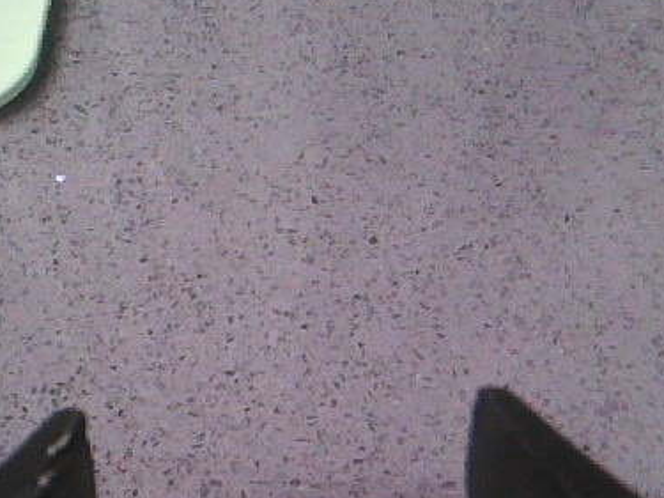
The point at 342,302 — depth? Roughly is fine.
approximately 300 mm
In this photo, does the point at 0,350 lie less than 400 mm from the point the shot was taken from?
yep
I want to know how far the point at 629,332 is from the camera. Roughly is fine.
approximately 305 mm
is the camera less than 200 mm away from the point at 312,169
nope
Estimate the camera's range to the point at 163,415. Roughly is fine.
approximately 273 mm
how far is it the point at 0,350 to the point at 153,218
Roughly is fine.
approximately 69 mm
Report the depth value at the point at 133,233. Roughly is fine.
approximately 306 mm
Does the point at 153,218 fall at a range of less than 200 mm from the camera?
nope
